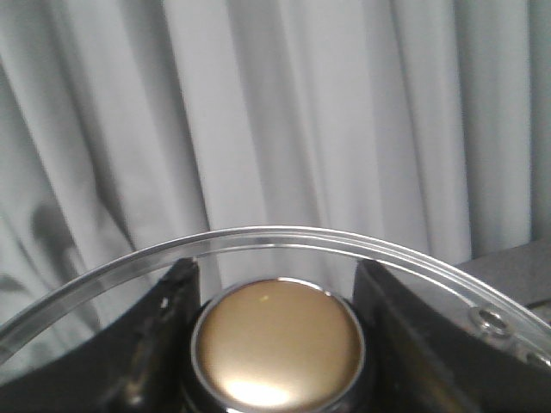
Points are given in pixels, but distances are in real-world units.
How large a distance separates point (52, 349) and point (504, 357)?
0.184 meters

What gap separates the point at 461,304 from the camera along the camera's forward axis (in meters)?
0.184

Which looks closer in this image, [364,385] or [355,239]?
[364,385]

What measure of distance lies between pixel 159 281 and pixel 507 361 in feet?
0.228

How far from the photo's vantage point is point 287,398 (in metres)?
0.087

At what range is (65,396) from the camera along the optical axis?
0.173 ft

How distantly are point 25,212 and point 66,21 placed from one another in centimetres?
23.3

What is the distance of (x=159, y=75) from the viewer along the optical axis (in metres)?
0.509

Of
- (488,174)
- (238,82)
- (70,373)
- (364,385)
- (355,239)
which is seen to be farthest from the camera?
(488,174)

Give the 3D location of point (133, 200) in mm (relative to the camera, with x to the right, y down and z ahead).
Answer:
(-189, 15, 564)

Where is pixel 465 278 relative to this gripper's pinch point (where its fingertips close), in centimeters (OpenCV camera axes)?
(8.4, 0.7, 7.4)

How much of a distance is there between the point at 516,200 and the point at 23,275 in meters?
0.737

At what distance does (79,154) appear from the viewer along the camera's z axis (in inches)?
20.23

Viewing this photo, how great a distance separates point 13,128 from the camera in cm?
49.0

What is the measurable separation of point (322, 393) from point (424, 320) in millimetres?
26

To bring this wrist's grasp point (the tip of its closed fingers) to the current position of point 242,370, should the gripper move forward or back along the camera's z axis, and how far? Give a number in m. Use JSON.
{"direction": "back", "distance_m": 0.024}

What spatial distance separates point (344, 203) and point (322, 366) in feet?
1.728

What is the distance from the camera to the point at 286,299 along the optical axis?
0.357 ft

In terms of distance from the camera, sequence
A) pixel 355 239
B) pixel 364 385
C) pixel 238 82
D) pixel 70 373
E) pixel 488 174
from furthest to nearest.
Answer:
pixel 488 174 → pixel 238 82 → pixel 355 239 → pixel 364 385 → pixel 70 373

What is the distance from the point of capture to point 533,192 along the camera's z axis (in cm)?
72.0

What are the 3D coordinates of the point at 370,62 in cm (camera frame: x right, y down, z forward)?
(12.1, -16.2, 54.4)

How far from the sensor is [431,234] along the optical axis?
26.61 inches

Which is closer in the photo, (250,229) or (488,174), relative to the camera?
(250,229)

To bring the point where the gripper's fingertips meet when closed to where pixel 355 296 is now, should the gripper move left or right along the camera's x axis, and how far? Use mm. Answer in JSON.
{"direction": "right", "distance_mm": 21}

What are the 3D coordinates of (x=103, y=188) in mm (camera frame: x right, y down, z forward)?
(-225, -2, 558)

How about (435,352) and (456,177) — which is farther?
(456,177)

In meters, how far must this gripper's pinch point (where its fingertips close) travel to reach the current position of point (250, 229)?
0.112
